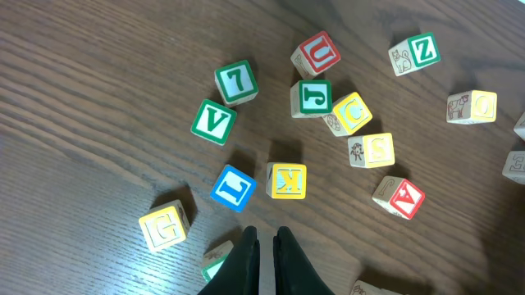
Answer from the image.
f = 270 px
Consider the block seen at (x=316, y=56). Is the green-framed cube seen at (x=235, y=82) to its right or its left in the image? left
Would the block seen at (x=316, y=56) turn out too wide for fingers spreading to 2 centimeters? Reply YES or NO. YES
